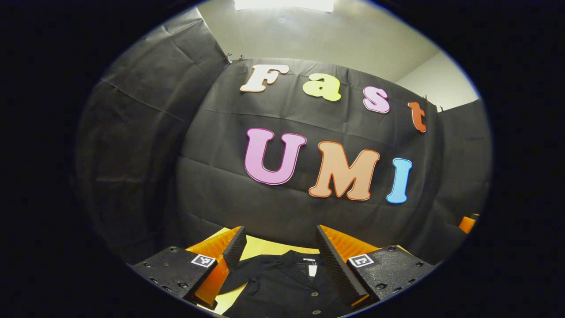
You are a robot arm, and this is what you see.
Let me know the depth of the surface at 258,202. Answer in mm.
683 millimeters

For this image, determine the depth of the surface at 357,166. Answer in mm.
685 millimeters

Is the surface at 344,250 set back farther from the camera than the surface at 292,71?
no

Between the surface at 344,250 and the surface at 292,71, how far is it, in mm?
1157 millimeters

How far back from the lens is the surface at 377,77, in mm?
812 millimeters

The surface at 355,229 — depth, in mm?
644 millimeters

